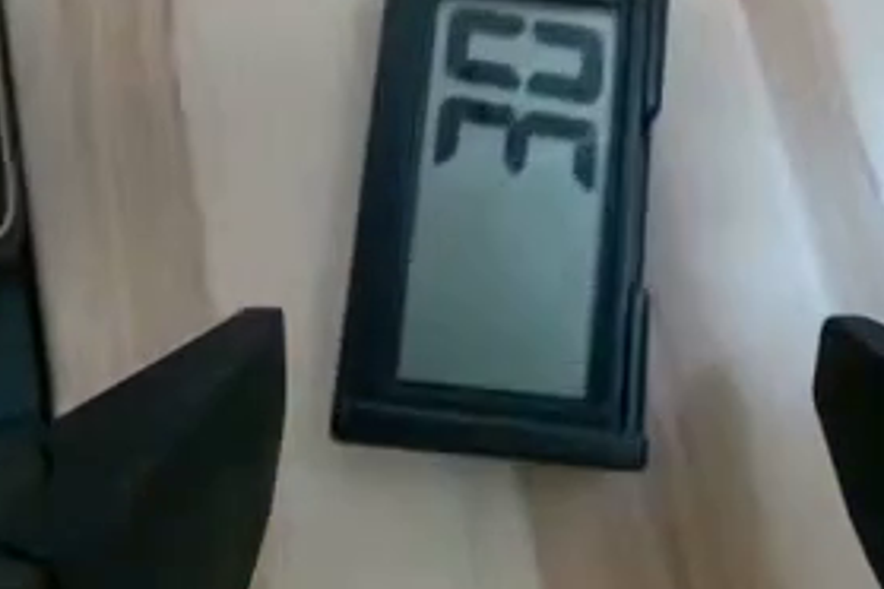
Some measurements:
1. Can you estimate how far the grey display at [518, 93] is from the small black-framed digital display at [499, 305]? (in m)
0.026 meters
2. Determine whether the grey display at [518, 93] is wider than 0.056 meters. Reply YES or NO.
NO
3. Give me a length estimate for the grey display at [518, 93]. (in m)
0.047 meters
